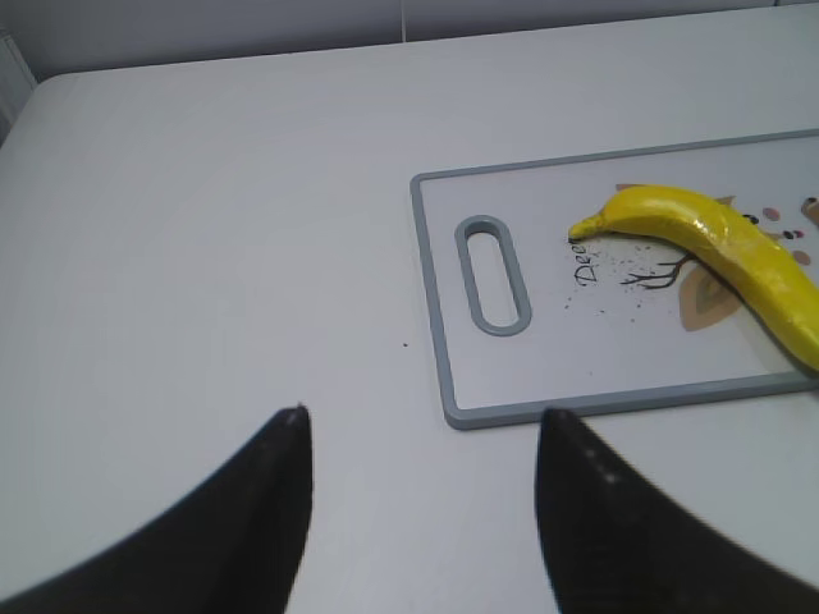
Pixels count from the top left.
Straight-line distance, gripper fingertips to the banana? 13.8in
